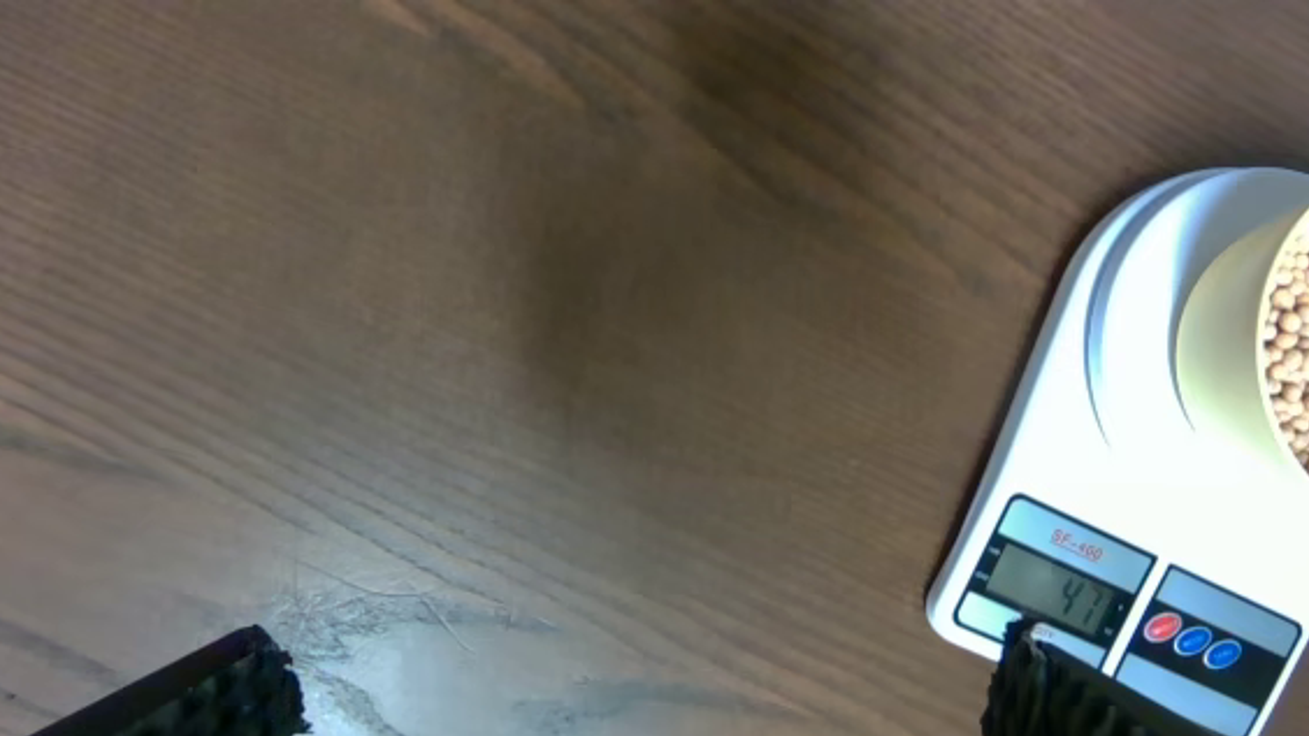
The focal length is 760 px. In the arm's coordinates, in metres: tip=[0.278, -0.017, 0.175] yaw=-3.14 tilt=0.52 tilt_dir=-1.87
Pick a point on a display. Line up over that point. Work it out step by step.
Display: at (1031, 581)
Where the gripper would land: (559, 531)
Offset right in the picture: about 0.176 m
Offset up in the picture: about -0.017 m
Picture right, in the arm's axes = (cos(yaw), sin(yaw)) = (cos(-3.14), sin(-3.14)) = (-1.000, -0.002)
Picture up, in the arm's axes = (-sin(yaw), cos(yaw)) = (0.002, -1.000)
Move = offset right * picture right + offset up * picture up = 0.176 * (-1.000, -0.002) + (-0.017) * (0.002, -1.000) = (-0.176, 0.017) m
New position = tip + move = (0.278, -0.017) + (-0.176, 0.017) = (0.102, 0.000) m
Length of the move = sqrt((-0.176)^2 + 0.017^2) = 0.177 m
Lined up to begin with (within 0.02 m)? 0.177 >= 0.02, so no
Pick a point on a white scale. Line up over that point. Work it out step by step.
White scale: at (1136, 537)
Where the gripper would land: (559, 531)
Offset right in the picture: about 0.218 m
Offset up in the picture: about -0.001 m
Picture right, in the arm's axes = (cos(yaw), sin(yaw)) = (cos(-3.14), sin(-3.14)) = (-1.000, -0.002)
Picture up, in the arm's axes = (-sin(yaw), cos(yaw)) = (0.002, -1.000)
Move = offset right * picture right + offset up * picture up = 0.218 * (-1.000, -0.002) + (-0.001) * (0.002, -1.000) = (-0.218, 0.001) m
New position = tip + move = (0.278, -0.017) + (-0.218, 0.001) = (0.060, -0.016) m
Length of the move = sqrt((-0.218)^2 + 0.001^2) = 0.218 m
Lined up to begin with (within 0.02 m)? 0.218 >= 0.02, so no
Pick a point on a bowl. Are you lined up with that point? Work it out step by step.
Bowl: at (1224, 316)
Where the gripper would land: (559, 531)
Offset right in the picture: about 0.208 m
Offset up in the picture: about 0.076 m
Picture right, in the arm's axes = (cos(yaw), sin(yaw)) = (cos(-3.14), sin(-3.14)) = (-1.000, -0.002)
Picture up, in the arm's axes = (-sin(yaw), cos(yaw)) = (0.002, -1.000)
Move = offset right * picture right + offset up * picture up = 0.208 * (-1.000, -0.002) + 0.076 * (0.002, -1.000) = (-0.208, -0.076) m
New position = tip + move = (0.278, -0.017) + (-0.208, -0.076) = (0.070, -0.093) m
Length of the move = sqrt((-0.208)^2 + (-0.076)^2) = 0.221 m
Lined up (within 0.02 m)? 0.221 >= 0.02, so no
